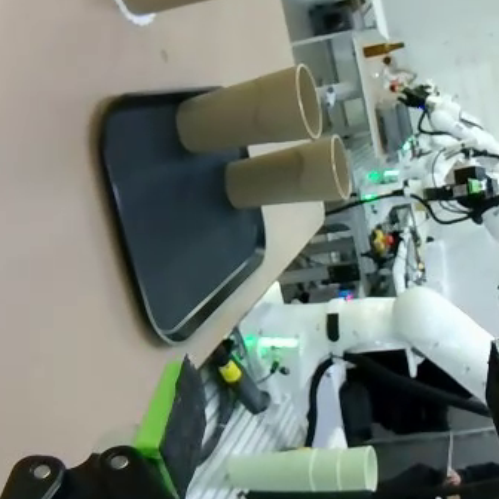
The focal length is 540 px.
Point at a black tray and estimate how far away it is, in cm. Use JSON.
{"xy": [190, 247], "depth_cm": 61.4}
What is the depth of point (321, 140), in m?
0.694
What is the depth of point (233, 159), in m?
0.769
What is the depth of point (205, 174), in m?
0.683
